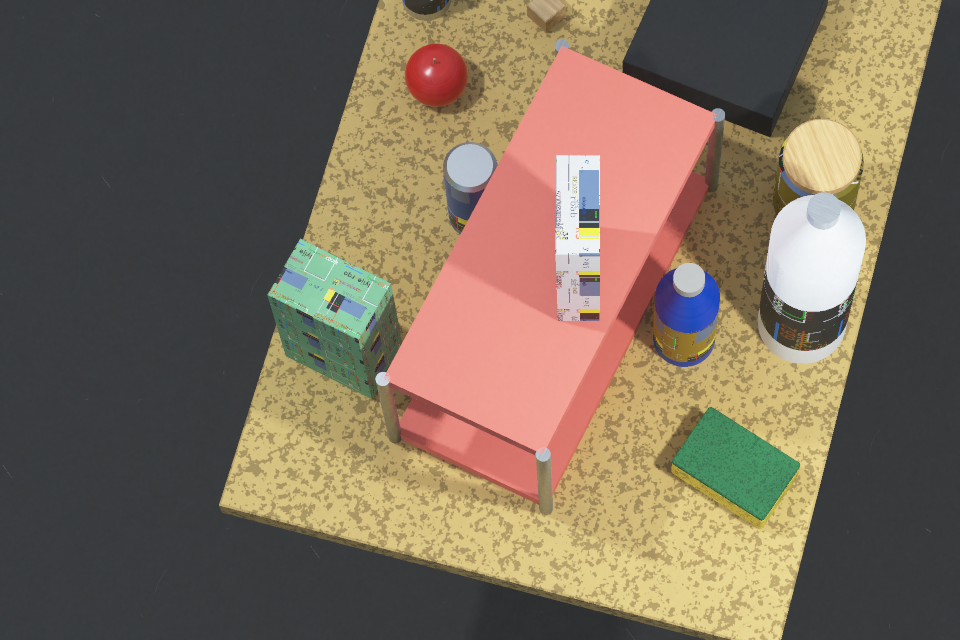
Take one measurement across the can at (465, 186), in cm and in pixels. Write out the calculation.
Actual size: about 4.2 cm
Endpoints: (443, 174), (480, 194)
Apparent size = sqrt((480 - 443)^2 + (194 - 174)^2) = 42 px
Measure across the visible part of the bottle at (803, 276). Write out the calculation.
Actual size: about 8.5 cm
Endpoints: (765, 270), (855, 285)
Apparent size = sqrt((855 - 765)^2 + (285 - 270)^2) = 91 px
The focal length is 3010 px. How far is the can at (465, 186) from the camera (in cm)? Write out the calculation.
Distance = focal length * actual size / apparent size = 3010 * 4.2 / 42 = 301.0 cm
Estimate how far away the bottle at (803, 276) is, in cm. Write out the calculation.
Distance = focal length * actual size / apparent size = 3010 * 8.5 / 91 = 281.2 cm
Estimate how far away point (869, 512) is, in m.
3.638
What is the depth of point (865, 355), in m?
3.704
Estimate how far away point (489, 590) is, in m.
3.623
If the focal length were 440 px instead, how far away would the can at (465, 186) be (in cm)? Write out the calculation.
Distance = focal length * actual size / apparent size = 440 * 4.2 / 42 = 44.0 cm
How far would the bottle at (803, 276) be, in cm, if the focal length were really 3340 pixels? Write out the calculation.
Distance = focal length * actual size / apparent size = 3340 * 8.5 / 91 = 312.0 cm
